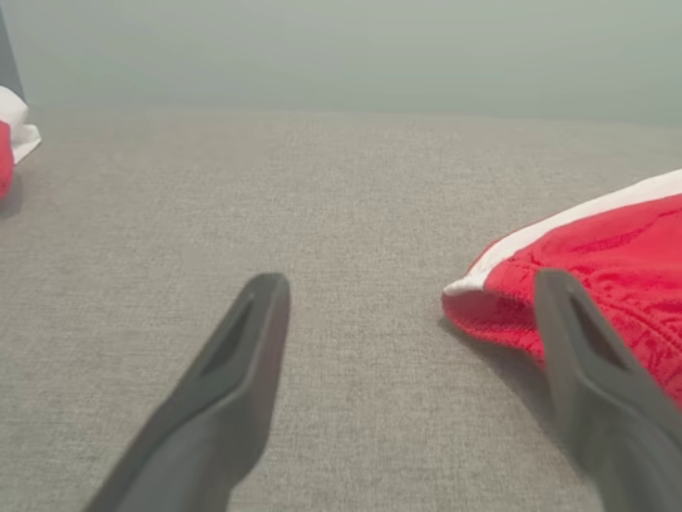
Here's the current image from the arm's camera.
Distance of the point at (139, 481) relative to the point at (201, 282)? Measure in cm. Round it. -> ~21 centimeters
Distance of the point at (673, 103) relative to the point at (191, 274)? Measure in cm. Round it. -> ~69 centimeters
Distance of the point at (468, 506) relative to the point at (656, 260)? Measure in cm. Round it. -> ~13 centimeters
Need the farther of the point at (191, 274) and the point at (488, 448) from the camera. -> The point at (191, 274)
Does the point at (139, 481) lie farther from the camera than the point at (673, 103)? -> No
